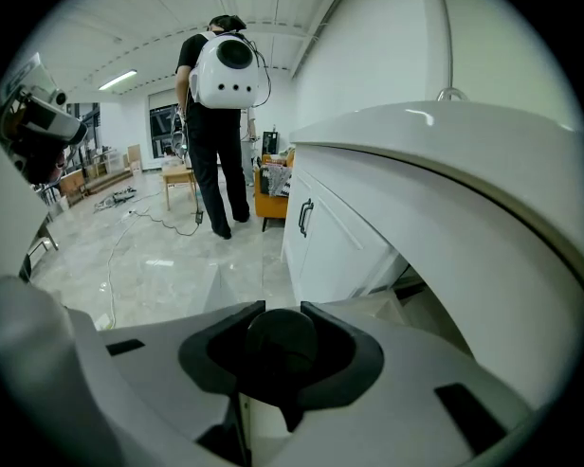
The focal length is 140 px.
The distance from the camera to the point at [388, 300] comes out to 7.1 inches.
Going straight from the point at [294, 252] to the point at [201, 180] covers 31.8 inches.
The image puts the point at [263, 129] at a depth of 129.0 inches.
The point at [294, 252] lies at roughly 25.4 inches from the camera.
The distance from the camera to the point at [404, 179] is 5.0 inches.
